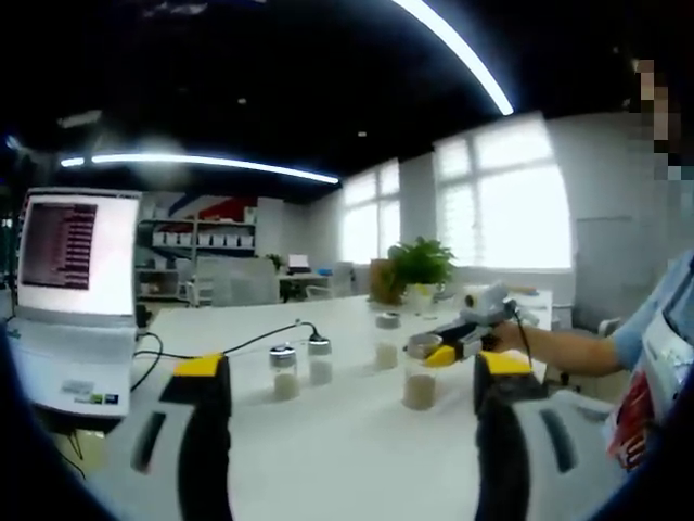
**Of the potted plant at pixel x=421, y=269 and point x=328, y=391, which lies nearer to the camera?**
Point x=328, y=391.

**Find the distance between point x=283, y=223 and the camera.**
It's 536.6cm away.

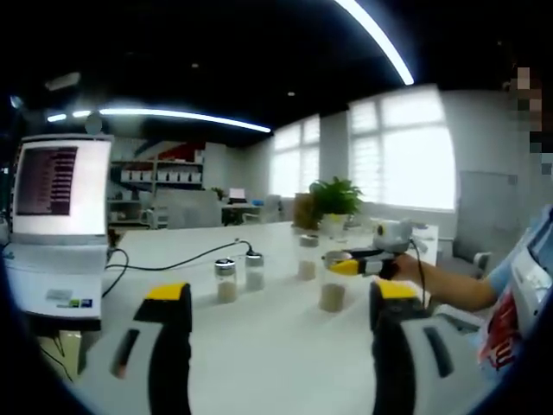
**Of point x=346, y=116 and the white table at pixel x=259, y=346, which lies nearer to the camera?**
The white table at pixel x=259, y=346.

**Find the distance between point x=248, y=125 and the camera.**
It's 388.2cm away.

